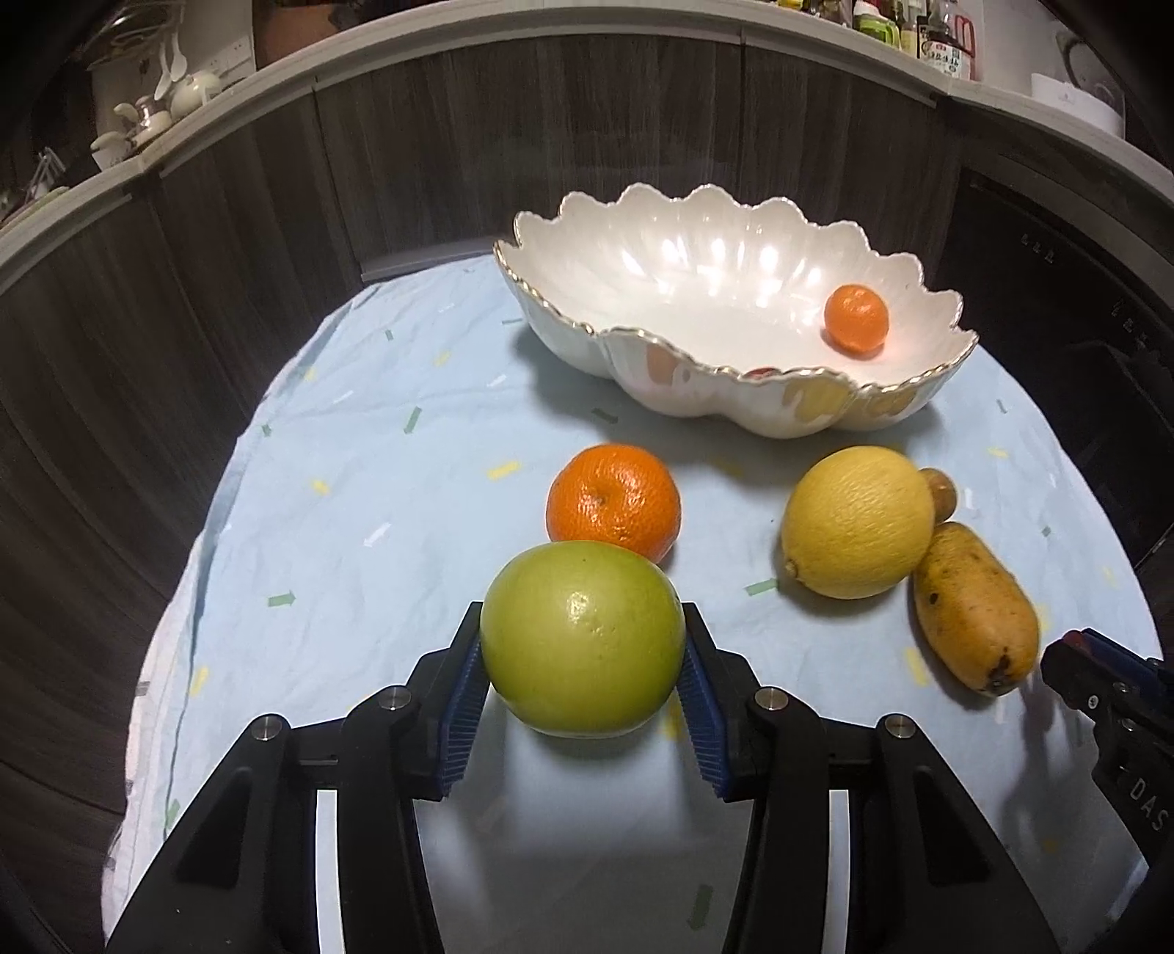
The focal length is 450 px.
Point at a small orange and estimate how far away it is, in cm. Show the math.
Position in the image: (617, 494)
Opposite edges: (552, 484), (681, 512)
Size in the image = √((681 - 552)² + (512 - 484)²) = 132 px
Real size ≈ 4.4 cm
Distance from the camera = focal length × real size / size in the image = 450 × 4.4 / 132 = 15.0 cm
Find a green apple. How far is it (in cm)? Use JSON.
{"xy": [580, 621], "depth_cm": 8.1}
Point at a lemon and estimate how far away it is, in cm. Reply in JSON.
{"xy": [858, 521], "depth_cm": 12.1}
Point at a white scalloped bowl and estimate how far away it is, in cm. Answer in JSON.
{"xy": [695, 299], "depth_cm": 29.2}
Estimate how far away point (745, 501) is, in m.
0.179
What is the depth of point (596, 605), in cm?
8.3
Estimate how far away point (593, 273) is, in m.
0.286
